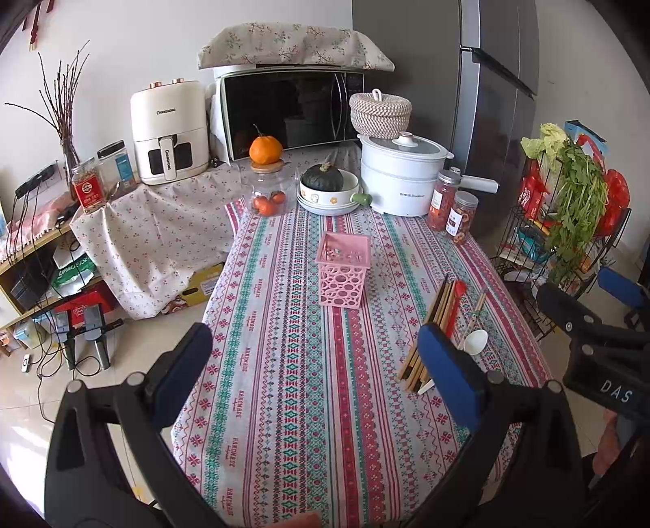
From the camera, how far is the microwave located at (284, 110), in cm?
62.1 cm.
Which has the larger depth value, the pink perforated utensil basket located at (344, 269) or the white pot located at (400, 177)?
The white pot is further away.
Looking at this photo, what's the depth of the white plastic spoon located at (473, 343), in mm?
319 mm.
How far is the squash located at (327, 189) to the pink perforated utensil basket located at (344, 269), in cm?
About 28.6 cm.
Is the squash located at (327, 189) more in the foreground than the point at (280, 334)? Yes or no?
No
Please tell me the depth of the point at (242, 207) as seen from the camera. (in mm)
I'd say 722 mm.
